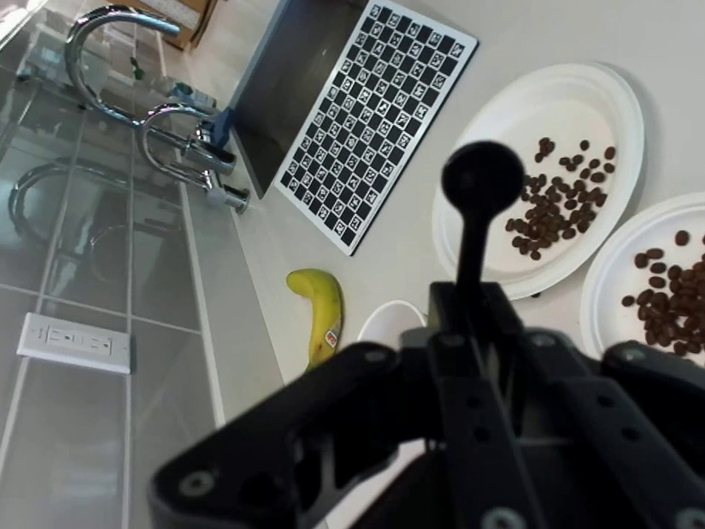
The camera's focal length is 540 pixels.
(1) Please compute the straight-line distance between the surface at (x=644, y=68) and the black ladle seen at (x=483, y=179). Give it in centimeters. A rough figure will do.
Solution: 37
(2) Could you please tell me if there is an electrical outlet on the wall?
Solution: Yes, there is a white electrical outlet on the tiled wall.
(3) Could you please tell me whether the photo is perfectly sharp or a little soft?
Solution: The photo looks a little soft, with fine details slightly blurred.
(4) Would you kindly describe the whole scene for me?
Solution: The photo looks down at a light countertop beside a grey tiled wall, with chrome faucets near a sink that has a black-and-white patterned panel next to it. On the counter are a banana, a white cup and two white plates holding small dark brown beans. A black gripper holding a dark, round-ended tool fills much of the lower part of the view.
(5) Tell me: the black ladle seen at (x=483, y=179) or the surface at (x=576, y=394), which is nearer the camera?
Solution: surface at (x=576, y=394)
